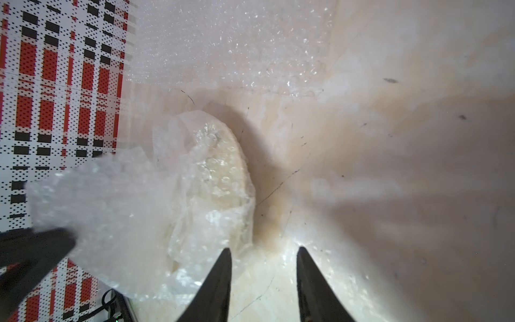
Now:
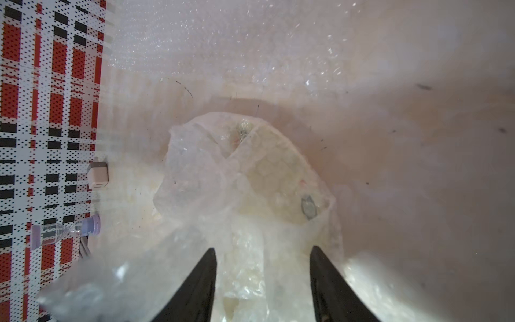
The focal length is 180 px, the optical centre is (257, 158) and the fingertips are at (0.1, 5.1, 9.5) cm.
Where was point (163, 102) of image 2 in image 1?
[170, 110]
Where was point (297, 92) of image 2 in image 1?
[281, 93]
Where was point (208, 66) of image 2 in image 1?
[205, 74]
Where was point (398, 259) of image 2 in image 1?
[373, 250]
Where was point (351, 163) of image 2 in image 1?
[327, 157]
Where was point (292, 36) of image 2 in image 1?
[274, 42]
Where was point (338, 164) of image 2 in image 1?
[316, 158]
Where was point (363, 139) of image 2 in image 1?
[337, 133]
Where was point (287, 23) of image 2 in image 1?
[270, 31]
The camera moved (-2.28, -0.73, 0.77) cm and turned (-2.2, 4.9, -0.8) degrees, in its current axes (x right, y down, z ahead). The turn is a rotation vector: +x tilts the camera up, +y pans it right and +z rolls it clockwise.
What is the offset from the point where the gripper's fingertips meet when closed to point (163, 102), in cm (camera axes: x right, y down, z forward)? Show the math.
Same point in image 1: (170, 110)
Lens distortion: small
Without the rotation = (170, 110) rotated by (2.2, -4.9, 0.8) degrees = (150, 99)
Parallax in x = 150 - 163 = -13 px
Pixels from centre = 150 - 257 = -107 px
Depth = (focal length * move right - pixels from centre * move ahead) / parallax = (180 * (-2.28) - (-107) * 0.77) / (-13) = (-410.4 - (-82.39)) / (-13) = -328.01 / (-13) = 25.2 cm
Right of the camera: about -13.3 cm
Down from the camera: about -7.3 cm
Offset = (right, down, depth) - fingertips = (-13.3, -7.3, 25.2) - (0.1, 5.1, 9.5) = (-13.4, -12.4, 15.7) cm
Is that point where the fingertips would close? no
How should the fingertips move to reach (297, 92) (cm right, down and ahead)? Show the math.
Same point in image 1: (281, 93)
Lens distortion: small
Without the rotation = (281, 93) rotated by (2.2, -4.9, 0.8) degrees = (267, 86)
Parallax in x = 267 - 297 = -30 px
Pixels from centre = 267 - 257 = 10 px
Depth = (focal length * move right - pixels from centre * move ahead) / parallax = (180 * (-2.28) - 10 * 0.77) / (-30) = (-410.4 - 7.7) / (-30) = -418.1 / (-30) = 13.9 cm
Right of the camera: about 3.1 cm
Down from the camera: about -4.8 cm
Offset = (right, down, depth) - fingertips = (3.1, -4.8, 13.9) - (0.1, 5.1, 9.5) = (3.0, -9.9, 4.4) cm
Is that point where the fingertips would close? no
